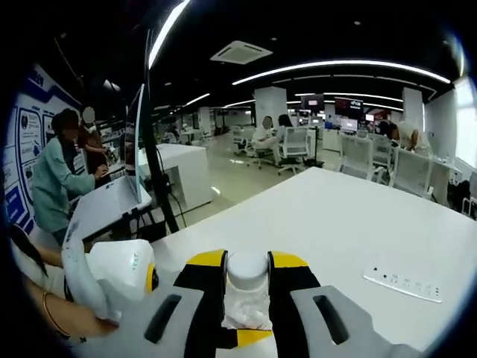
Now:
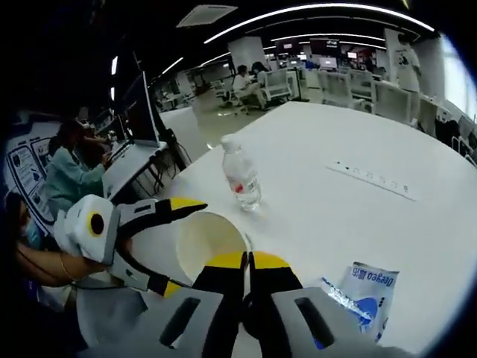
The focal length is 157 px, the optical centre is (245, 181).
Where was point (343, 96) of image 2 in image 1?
[362, 163]
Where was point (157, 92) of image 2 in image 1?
[178, 121]
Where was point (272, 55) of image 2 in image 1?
[293, 110]
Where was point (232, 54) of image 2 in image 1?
[256, 103]
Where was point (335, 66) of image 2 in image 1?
[355, 129]
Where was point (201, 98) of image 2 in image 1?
[218, 140]
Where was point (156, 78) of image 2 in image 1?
[180, 107]
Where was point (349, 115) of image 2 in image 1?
[380, 192]
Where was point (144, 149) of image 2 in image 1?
[126, 196]
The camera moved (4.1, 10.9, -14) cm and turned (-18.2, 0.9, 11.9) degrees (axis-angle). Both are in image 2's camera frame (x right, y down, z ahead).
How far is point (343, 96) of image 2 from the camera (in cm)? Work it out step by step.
In image 1: (362, 163)
Lens distortion: too large to triangulate
Depth ≈ 135.2 cm
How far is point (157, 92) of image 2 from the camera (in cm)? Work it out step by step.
In image 1: (178, 121)
Lens distortion: too large to triangulate
Depth ≈ 427.0 cm
